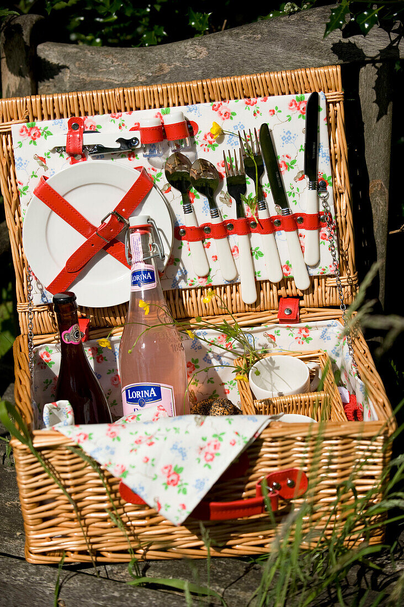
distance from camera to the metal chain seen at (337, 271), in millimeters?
843
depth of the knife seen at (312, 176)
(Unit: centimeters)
83
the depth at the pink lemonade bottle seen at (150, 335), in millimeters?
809
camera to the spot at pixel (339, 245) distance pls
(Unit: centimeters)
85
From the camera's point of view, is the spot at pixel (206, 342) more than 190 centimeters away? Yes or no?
No.
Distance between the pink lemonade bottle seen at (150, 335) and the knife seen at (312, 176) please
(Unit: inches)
10
